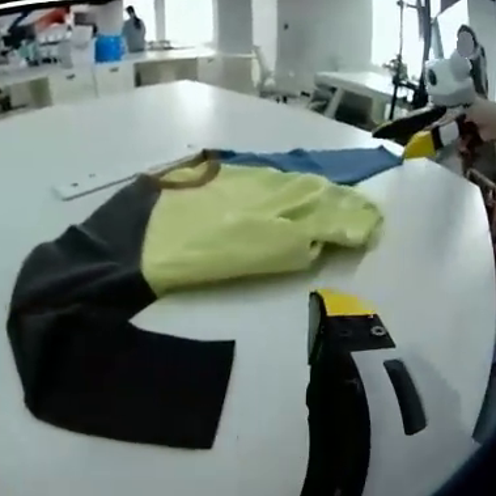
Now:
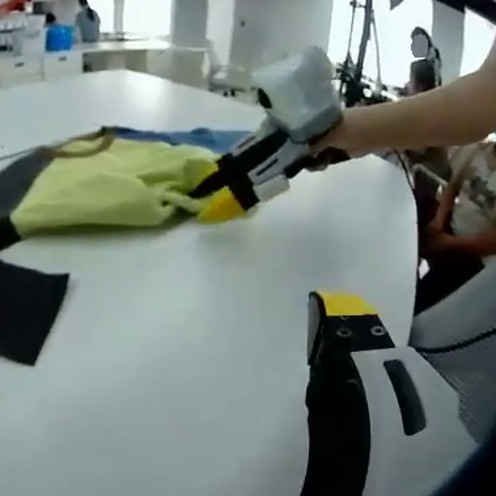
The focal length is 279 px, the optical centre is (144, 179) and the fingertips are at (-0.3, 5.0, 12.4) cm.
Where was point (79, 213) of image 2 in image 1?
[229, 265]
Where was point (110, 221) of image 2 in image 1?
[261, 270]
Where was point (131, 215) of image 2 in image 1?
[282, 263]
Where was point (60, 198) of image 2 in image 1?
[202, 247]
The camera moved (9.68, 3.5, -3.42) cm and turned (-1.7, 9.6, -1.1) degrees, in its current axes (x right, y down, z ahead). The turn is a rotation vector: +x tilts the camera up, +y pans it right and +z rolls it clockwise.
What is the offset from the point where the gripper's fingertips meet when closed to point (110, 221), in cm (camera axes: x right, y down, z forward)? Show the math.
Match in image 1: (261, 270)
Lens distortion: too large to triangulate
Depth by eye ≈ 27.0 cm
Right of the camera = (x − centre x) × depth ÷ focal length = (110 − 144) × 27.0 ÷ 279 = -3.3 cm
Down from the camera = (y − centre y) × depth ÷ focal length = (221 − 179) × 27.0 ÷ 279 = 4.1 cm
Offset = (right, down, depth) − fingertips = (-3.3, 4.1, 27.0) − (-0.3, 5.0, 12.4) = (-3.0, -0.9, 14.6) cm
Between the fingers? no
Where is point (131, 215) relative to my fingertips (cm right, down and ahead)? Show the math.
Match in image 1: (282, 263)
Lens distortion: too large to triangulate
Depth by eye ≈ 27.2 cm
Right of the camera = (x − centre x) × depth ÷ focal length = (131 − 144) × 27.2 ÷ 279 = -1.3 cm
Down from the camera = (y − centre y) × depth ÷ focal length = (215 − 179) × 27.2 ÷ 279 = 3.5 cm
Offset = (right, down, depth) − fingertips = (-1.3, 3.5, 27.2) − (-0.3, 5.0, 12.4) = (-1.0, -1.5, 14.8) cm
Between the fingers? no
